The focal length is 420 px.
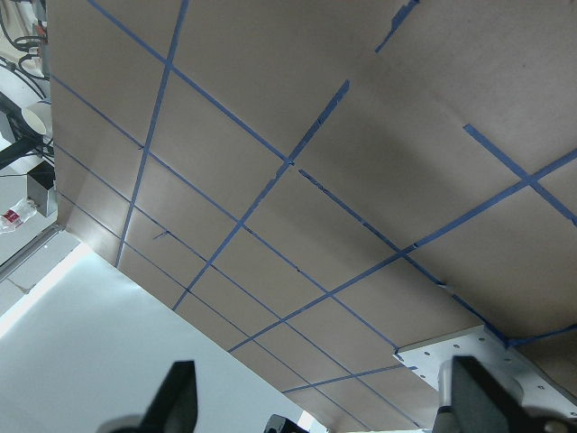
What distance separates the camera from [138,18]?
0.624m

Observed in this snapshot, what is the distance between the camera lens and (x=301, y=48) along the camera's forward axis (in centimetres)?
52.9

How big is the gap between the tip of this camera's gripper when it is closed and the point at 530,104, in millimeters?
413

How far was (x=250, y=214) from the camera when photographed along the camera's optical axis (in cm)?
82.9

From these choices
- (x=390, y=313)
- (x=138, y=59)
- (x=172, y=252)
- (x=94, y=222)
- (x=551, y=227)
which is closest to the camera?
(x=551, y=227)

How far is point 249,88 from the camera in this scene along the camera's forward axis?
614mm

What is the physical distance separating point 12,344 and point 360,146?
2.268 meters

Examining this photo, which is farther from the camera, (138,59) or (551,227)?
(138,59)

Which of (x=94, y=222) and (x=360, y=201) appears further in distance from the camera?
(x=94, y=222)

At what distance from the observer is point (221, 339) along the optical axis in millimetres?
1414

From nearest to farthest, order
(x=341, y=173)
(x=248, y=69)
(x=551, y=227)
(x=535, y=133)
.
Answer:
1. (x=535, y=133)
2. (x=551, y=227)
3. (x=248, y=69)
4. (x=341, y=173)

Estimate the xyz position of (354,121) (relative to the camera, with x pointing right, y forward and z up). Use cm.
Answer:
(8.7, 56.4, 12.8)

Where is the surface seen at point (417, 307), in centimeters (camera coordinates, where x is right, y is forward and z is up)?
(23.6, 77.6, -16.7)

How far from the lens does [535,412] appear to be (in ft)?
2.646

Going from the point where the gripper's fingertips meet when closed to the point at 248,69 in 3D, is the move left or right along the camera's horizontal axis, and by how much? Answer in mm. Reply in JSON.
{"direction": "left", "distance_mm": 71}

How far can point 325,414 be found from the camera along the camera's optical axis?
1.419 metres

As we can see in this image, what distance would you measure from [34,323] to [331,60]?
2.291 meters

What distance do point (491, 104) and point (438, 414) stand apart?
1.896 feet

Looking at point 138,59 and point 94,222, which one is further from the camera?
point 94,222

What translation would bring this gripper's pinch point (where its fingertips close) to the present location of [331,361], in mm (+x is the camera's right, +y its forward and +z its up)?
(97, 955, -327)

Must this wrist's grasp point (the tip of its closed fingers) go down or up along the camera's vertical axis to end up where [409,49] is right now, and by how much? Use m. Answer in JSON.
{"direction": "up", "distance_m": 0.244}

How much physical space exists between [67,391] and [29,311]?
0.471m

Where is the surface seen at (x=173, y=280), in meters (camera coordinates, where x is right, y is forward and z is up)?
(-0.350, 1.257, -0.190)

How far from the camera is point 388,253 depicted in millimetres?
714

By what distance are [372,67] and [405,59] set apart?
4.1cm

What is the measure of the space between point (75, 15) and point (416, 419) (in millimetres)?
1177

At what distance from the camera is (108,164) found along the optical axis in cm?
96.6
